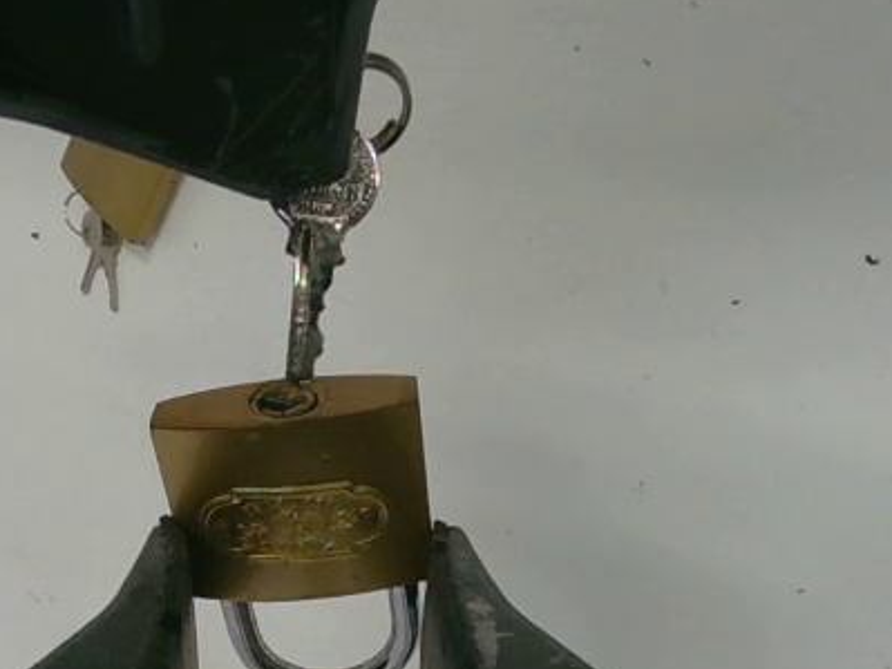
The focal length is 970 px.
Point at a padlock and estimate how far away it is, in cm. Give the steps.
Location: (293, 477)
Opposite edges: (168, 502), (426, 476)
Size in the image = sqrt((426 - 168)^2 + (502 - 476)^2) = 259 px
True size ≈ 3.6 cm
Depth = focal length * true size / size in the image = 970 * 3.6 / 259 = 13.5 cm
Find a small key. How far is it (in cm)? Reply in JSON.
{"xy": [103, 242], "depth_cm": 46.4}
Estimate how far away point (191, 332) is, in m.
0.440
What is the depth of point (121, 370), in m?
0.473
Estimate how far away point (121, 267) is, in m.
0.466
